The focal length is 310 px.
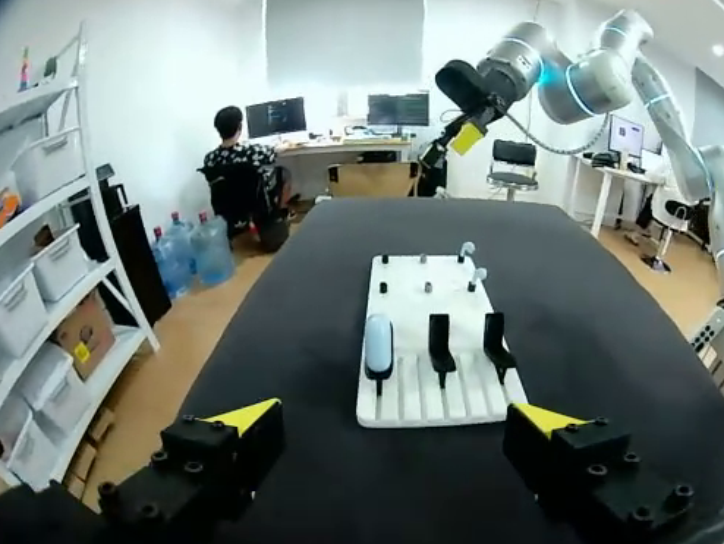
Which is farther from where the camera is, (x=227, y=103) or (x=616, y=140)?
(x=227, y=103)

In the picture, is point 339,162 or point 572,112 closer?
point 572,112

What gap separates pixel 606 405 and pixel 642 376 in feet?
0.283

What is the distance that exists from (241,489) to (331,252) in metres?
0.487

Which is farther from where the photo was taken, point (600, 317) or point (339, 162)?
point (339, 162)

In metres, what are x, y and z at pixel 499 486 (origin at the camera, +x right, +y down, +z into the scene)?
(0.103, 0.166, 0.179)

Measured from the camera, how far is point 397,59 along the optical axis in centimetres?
232.3

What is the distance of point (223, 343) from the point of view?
1.170ft

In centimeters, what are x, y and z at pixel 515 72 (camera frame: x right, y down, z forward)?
(22.6, -31.7, 36.3)

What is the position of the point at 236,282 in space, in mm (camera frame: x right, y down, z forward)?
(-841, 59, 1952)

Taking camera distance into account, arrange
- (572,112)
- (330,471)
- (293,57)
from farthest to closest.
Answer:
(293,57) → (572,112) → (330,471)

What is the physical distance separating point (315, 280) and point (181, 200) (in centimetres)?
218.3

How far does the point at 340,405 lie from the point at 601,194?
105.89 inches

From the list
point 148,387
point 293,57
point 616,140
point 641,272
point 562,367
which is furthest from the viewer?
point 293,57

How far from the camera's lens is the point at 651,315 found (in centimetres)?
31.8

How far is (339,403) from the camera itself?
272mm

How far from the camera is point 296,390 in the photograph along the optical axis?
289 mm

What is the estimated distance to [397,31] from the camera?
7.149ft

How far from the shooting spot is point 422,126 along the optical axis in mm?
2607

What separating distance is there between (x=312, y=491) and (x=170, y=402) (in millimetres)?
1317

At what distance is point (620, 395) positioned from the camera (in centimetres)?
22.1

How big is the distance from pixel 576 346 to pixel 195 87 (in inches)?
112.63

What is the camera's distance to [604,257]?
0.480 meters
